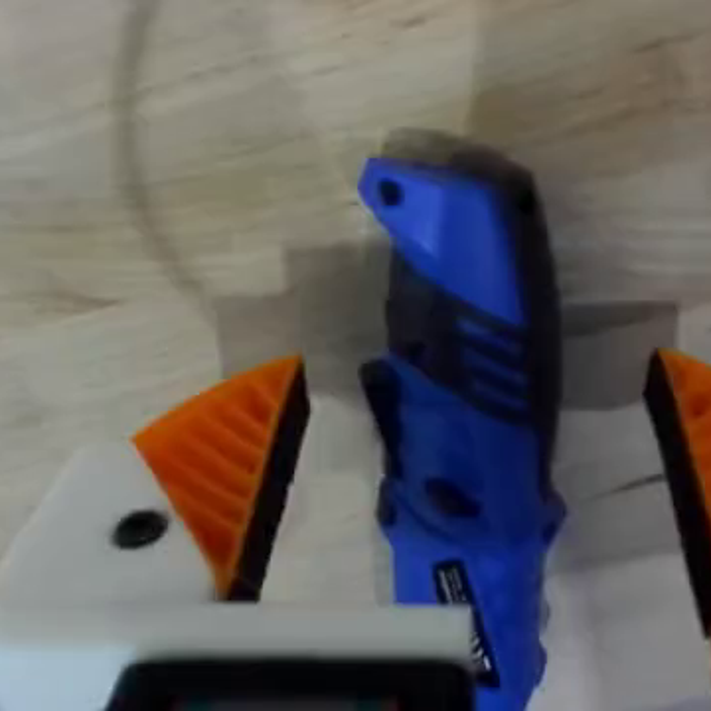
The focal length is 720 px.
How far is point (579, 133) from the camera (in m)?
0.198
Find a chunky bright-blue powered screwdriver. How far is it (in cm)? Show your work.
Location: (463, 378)
Endpoints: (381, 434), (553, 430)
Size in the image = sqrt((553 - 381)^2 + (434 - 430)^2) = 172 px
Physical size ≈ 4.8 cm
Depth = focal length * physical size / size in the image = 720 * 4.8 / 172 = 20.1 cm
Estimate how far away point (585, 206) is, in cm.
20.6
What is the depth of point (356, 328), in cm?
22.0
